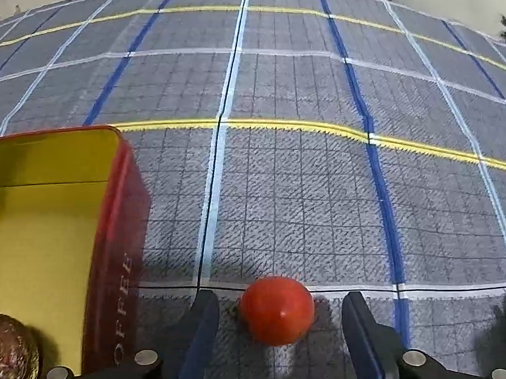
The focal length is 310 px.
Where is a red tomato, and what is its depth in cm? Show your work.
Pixel: (276, 306)
Edges: (242, 316), (313, 305)
Span in pixels = √((313 − 242)² + (316 − 305)²) = 72 px
Actual span ≈ 3.0 cm
Distance = focal length × actual span / span in pixels = 310 × 3.0 / 72 = 12.9 cm
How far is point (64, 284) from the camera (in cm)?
13.7
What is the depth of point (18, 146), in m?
0.127
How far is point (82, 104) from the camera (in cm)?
20.5
